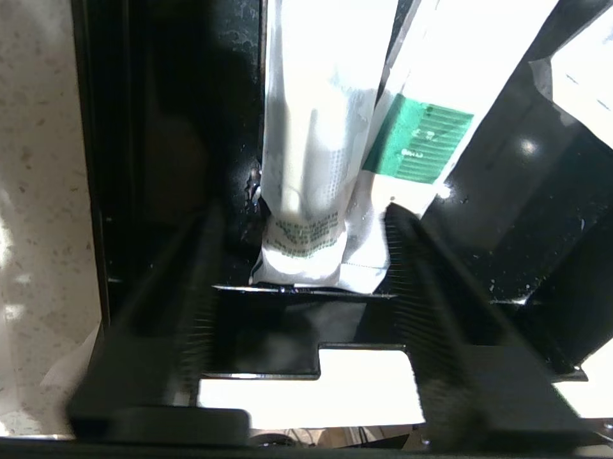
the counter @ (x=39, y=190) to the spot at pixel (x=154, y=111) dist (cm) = 5.7
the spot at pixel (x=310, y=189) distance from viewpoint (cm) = 12.8
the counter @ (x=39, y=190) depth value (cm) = 14.5
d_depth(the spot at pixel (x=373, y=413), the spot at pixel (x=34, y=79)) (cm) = 15.0
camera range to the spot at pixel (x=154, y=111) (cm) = 13.0
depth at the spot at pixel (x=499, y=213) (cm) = 17.9
